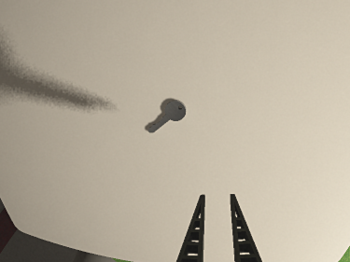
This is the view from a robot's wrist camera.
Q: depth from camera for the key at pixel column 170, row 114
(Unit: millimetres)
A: 210 mm
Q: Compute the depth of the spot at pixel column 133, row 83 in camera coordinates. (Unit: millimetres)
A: 208 mm
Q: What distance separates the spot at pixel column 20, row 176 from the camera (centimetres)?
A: 29.1 cm
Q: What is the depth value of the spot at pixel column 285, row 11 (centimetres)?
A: 15.9 cm
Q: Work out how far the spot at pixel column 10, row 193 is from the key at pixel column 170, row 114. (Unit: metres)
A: 0.312 m
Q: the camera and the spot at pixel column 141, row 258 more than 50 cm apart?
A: No
